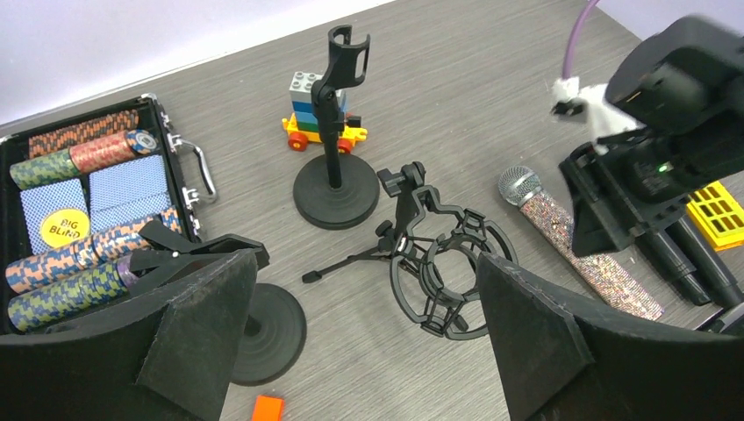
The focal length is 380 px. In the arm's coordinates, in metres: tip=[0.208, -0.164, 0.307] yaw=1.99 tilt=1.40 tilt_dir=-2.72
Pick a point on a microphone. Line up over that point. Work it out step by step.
Microphone: pixel (608, 278)
Going straight down, the gripper lands at: (363, 369)
Gap right in the image ~ 0.277 m
Gap up in the image ~ 0.091 m
Image right, in the arm's axes = (cos(yaw), sin(yaw)) = (cos(1.99), sin(1.99)) = (-0.407, 0.913)
Image up, in the arm's axes = (-sin(yaw), cos(yaw)) = (-0.913, -0.407)
Move = gap right * image right + gap up * image up = 0.277 * (-0.407, 0.913) + 0.091 * (-0.913, -0.407) = (-0.196, 0.216) m
Goal = tip + move = (0.208, -0.164) + (-0.196, 0.216) = (0.012, 0.052) m
Length of the move = sqrt((-0.196)**2 + 0.216**2) = 0.292 m
Lined up before moving (within 0.02 m)? 0.292 >= 0.02, so no
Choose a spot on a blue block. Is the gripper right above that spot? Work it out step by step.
Blue block: pixel (301, 107)
Going straight down, the gripper lands at: (363, 369)
Gap right in the image ~ -0.082 m
Gap up in the image ~ 0.297 m
Image right, in the arm's axes = (cos(yaw), sin(yaw)) = (cos(1.99), sin(1.99)) = (-0.407, 0.913)
Image up, in the arm's axes = (-sin(yaw), cos(yaw)) = (-0.913, -0.407)
Move = gap right * image right + gap up * image up = -0.082 * (-0.407, 0.913) + 0.297 * (-0.913, -0.407) = (-0.238, -0.196) m
Goal = tip + move = (0.208, -0.164) + (-0.238, -0.196) = (-0.030, -0.360) m
Length of the move = sqrt((-0.238)**2 + (-0.196)**2) = 0.308 m
Lined up (within 0.02 m)? 0.308 >= 0.02, so no
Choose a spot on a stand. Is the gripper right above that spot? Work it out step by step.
Stand: pixel (337, 188)
Going straight down, the gripper lands at: (363, 369)
Gap right in the image ~ -0.036 m
Gap up in the image ~ 0.214 m
Image right, in the arm's axes = (cos(yaw), sin(yaw)) = (cos(1.99), sin(1.99)) = (-0.407, 0.913)
Image up, in the arm's axes = (-sin(yaw), cos(yaw)) = (-0.913, -0.407)
Move = gap right * image right + gap up * image up = -0.036 * (-0.407, 0.913) + 0.214 * (-0.913, -0.407) = (-0.181, -0.120) m
Goal = tip + move = (0.208, -0.164) + (-0.181, -0.120) = (0.027, -0.284) m
Length of the move = sqrt((-0.181)**2 + (-0.120)**2) = 0.217 m
Lined up (within 0.02 m)? 0.217 >= 0.02, so no
